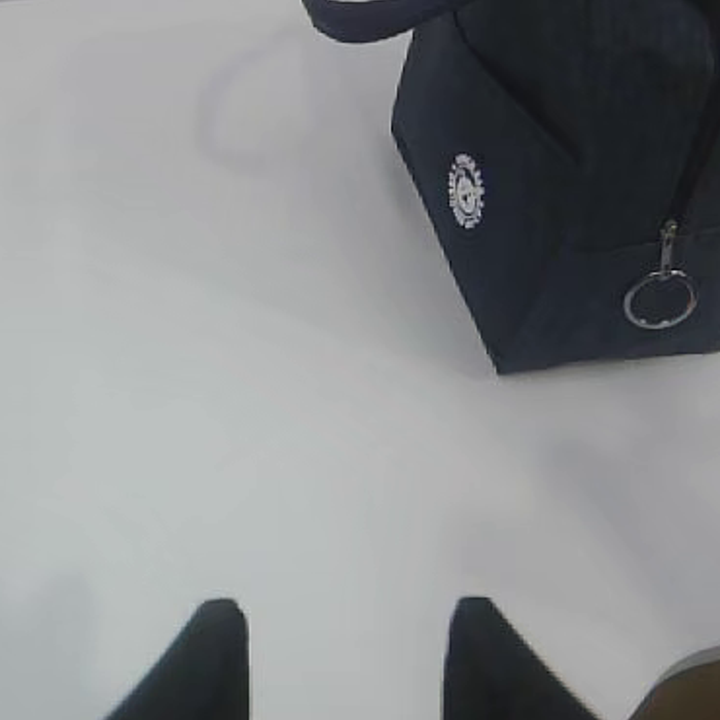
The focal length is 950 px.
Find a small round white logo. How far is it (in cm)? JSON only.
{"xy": [464, 193], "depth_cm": 41.2}
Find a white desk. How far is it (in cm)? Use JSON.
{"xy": [59, 370], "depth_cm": 41.6}
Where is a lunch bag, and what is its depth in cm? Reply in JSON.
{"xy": [582, 156], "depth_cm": 34.5}
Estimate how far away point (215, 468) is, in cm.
38.9
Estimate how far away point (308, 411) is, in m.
0.407
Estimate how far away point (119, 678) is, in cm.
33.7
